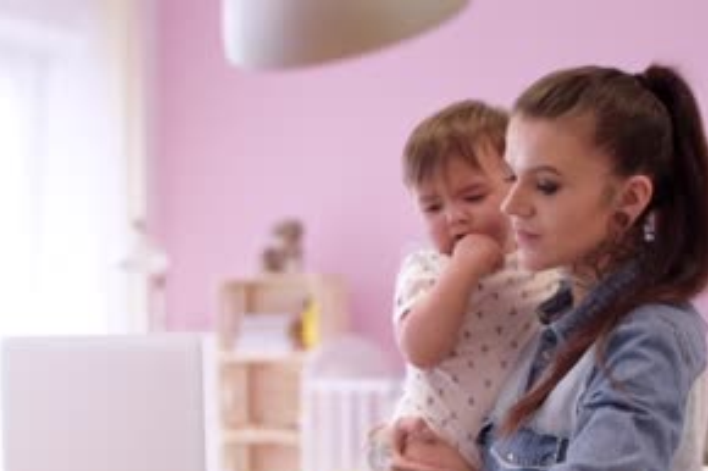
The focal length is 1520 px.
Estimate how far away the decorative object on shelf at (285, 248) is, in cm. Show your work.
Edges: (285, 218), (284, 272)
Physical size ~ 20.5 cm
Apparent size = sqrt((285 - 284)**2 + (272 - 218)**2) = 54 px
Distance = focal length * physical size / apparent size = 1520 * 20.5 / 54 = 577.0 cm
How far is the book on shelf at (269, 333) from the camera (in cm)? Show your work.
Edges: (234, 341), (296, 341)
Physical size ~ 23.2 cm
Apparent size = 296 - 234 = 62 px
Distance = focal length * physical size / apparent size = 1520 * 23.2 / 62 = 568.8 cm
